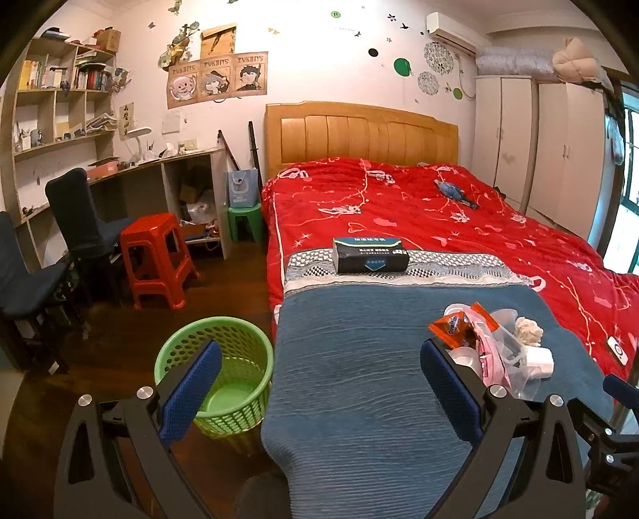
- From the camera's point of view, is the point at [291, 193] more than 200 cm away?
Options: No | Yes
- No
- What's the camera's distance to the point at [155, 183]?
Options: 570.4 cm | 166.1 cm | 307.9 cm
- 166.1 cm
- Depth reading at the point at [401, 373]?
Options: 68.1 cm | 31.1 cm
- 31.1 cm
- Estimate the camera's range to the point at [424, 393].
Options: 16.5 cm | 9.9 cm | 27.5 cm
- 27.5 cm
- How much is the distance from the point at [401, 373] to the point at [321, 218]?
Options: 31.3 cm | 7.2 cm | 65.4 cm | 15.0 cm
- 65.4 cm
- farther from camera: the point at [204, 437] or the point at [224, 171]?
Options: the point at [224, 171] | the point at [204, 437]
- the point at [224, 171]
